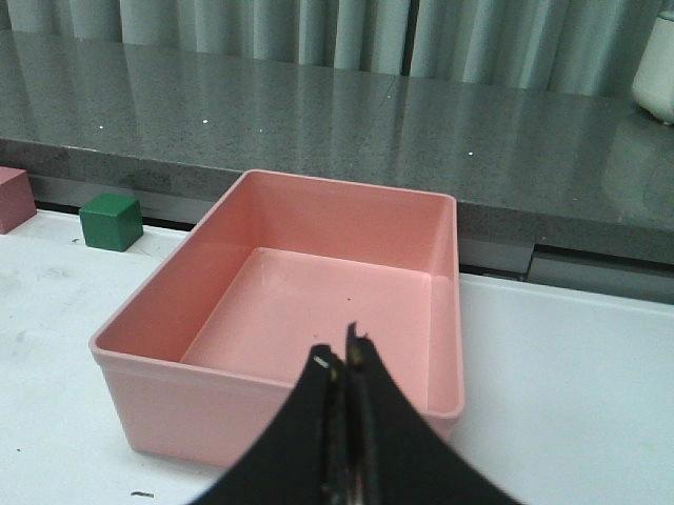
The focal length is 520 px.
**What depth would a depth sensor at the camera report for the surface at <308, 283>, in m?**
0.570 m

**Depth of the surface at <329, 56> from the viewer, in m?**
1.189 m

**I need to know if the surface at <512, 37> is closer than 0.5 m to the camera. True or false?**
false

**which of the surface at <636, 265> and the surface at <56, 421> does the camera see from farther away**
the surface at <636, 265>

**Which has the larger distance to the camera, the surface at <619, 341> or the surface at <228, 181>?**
the surface at <228, 181>

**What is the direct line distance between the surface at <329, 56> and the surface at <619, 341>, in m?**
0.895 m

